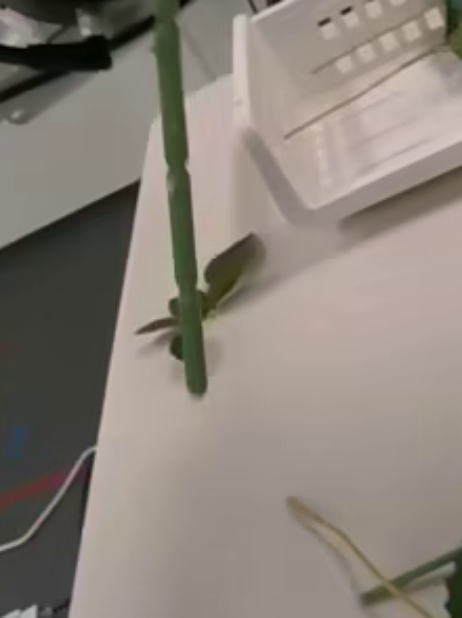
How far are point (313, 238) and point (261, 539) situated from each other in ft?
0.919

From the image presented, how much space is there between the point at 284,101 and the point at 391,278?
0.266 metres

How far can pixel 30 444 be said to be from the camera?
6.949 feet

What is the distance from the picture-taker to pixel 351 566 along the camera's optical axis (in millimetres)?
451

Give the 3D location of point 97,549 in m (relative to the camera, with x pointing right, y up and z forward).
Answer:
(-0.087, -0.158, 0.564)

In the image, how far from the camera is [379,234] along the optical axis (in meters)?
0.650

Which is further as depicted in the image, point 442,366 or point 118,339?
point 118,339

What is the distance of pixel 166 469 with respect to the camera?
1.916ft

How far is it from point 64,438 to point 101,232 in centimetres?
88.5

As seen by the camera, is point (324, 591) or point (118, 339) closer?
point (324, 591)

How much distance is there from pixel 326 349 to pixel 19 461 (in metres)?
1.647

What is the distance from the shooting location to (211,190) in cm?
84.9

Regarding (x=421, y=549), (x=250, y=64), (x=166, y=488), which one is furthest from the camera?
(x=250, y=64)

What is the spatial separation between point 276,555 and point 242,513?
4.4cm

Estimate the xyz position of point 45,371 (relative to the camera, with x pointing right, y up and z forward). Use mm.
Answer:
(-503, -166, 2324)

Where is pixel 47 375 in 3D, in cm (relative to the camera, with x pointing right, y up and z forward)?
(-49.4, -17.6, 231.0)

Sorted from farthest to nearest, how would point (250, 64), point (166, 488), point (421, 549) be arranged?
1. point (250, 64)
2. point (166, 488)
3. point (421, 549)

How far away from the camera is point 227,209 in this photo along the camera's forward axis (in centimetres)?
80.4

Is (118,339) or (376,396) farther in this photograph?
(118,339)

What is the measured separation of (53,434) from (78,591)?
1.599m

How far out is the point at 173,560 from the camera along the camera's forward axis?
1.715 ft

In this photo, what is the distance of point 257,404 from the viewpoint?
583mm

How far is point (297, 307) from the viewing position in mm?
635
